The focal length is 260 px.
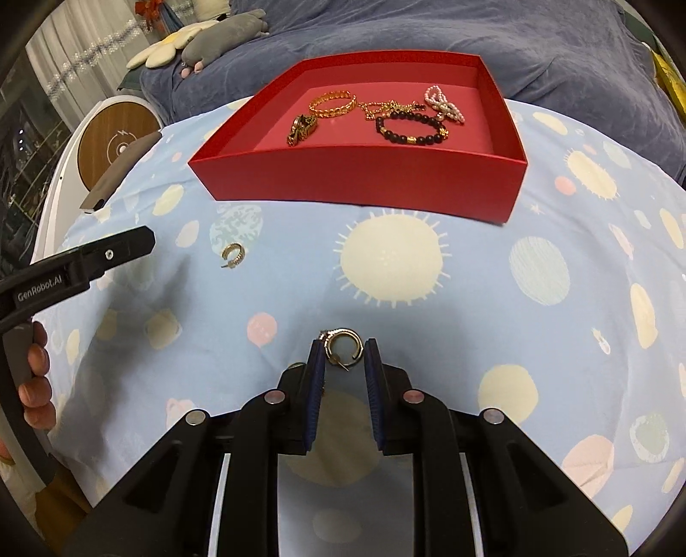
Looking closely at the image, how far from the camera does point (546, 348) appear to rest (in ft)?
0.351

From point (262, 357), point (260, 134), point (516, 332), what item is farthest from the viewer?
point (260, 134)

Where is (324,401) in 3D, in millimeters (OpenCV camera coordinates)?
(-9, 61, 121)

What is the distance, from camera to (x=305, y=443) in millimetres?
66

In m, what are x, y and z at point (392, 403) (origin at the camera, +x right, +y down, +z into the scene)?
(0.016, 0.041, 0.078)

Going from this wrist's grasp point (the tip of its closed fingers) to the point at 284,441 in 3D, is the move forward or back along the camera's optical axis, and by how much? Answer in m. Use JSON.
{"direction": "back", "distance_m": 0.065}

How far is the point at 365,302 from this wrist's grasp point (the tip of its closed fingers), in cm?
2.9

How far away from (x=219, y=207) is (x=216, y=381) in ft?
0.487

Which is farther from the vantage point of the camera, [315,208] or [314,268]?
[315,208]

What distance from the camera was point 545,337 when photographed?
0.361ft

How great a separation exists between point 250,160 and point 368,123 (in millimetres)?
133

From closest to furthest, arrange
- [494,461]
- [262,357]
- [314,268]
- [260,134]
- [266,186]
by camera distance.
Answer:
[494,461]
[262,357]
[314,268]
[266,186]
[260,134]

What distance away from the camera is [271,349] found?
13.9cm

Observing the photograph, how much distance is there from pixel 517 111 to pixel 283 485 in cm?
39.5

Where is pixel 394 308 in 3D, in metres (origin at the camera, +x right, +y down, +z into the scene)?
(0.027, 0.016, 0.137)

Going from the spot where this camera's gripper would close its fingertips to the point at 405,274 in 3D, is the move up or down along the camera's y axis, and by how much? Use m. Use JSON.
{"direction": "up", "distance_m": 0.039}

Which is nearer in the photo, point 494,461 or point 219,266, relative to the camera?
point 494,461

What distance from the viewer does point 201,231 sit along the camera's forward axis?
0.200 meters

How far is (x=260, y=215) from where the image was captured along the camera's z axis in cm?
19.0

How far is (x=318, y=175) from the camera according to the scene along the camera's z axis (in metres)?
0.158

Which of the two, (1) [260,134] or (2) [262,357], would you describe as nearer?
(2) [262,357]

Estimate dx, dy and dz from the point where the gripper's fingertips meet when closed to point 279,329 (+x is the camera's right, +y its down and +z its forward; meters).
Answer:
(-0.037, -0.007, 0.015)

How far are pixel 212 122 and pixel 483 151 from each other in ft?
1.242

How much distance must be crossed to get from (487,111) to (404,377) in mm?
253

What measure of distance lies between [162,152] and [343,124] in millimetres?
319

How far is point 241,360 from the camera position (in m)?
0.139

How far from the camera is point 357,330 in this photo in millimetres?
136
